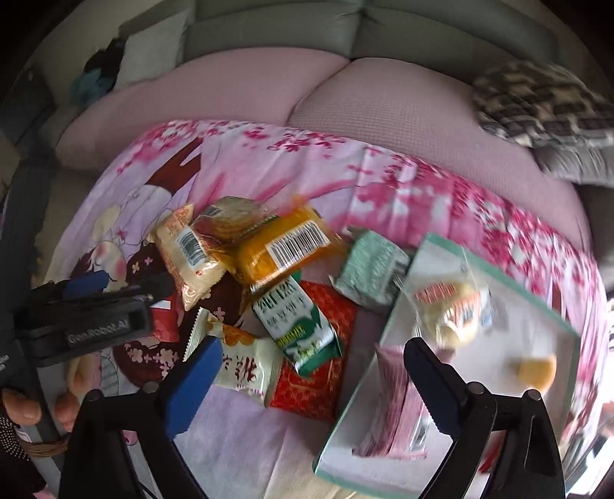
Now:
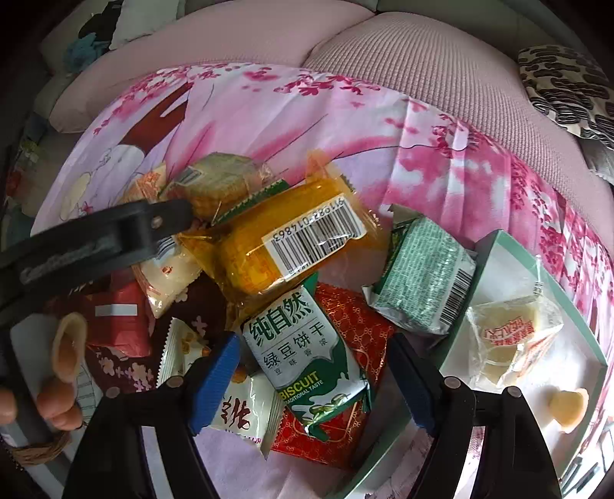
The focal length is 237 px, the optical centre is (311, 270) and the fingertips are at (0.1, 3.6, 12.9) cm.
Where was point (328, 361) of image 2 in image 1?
[308, 318]
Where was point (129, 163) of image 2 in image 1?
[158, 201]
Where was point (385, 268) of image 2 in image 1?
[343, 263]
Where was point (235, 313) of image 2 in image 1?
[248, 295]
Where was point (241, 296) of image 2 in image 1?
[252, 283]
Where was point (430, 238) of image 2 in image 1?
[373, 242]
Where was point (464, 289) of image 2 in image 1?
[402, 273]
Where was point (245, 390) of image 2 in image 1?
[254, 350]
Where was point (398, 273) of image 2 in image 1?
[351, 265]
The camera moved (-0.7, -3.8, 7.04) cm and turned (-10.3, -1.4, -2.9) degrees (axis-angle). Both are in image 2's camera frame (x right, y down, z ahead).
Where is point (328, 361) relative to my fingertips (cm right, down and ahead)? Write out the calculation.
Same point in image 1: (308, 318)
Lens distortion: small
With the camera's turn undone = (308, 318) rotated by (10.3, 1.4, 2.9) degrees = (312, 275)
Shift in y = 275 - 361 = -86 px
Pixels from centre = 275 - 270 = 5 px
Depth = (focal length * move down - pixels from centre * move ahead) / shift = (237 * (-3.8) - 5 * 7.04) / (-86) = (-900.6 - 35.2) / (-86) = -935.8 / (-86) = 10.9 cm
Right of the camera ≈ 0.8 cm
Down from the camera ≈ 4.4 cm
From the fingertips = (right, down, depth) - fingertips = (0.8, 4.4, 10.9) - (0.1, 3.6, 12.9) = (0.7, 0.8, -2.0) cm
Between the fingers? yes
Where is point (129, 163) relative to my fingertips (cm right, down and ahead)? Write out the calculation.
Same point in image 1: (158, 201)
Lens distortion: too large to triangulate
Depth by eye ≈ 16.4 cm
Right of the camera ≈ -17.9 cm
Down from the camera ≈ -10.6 cm
From the fingertips = (right, down, depth) - fingertips = (-17.9, -10.6, 16.4) - (0.1, 3.6, 12.9) = (-18.0, -14.2, 3.5) cm
Between the fingers? no
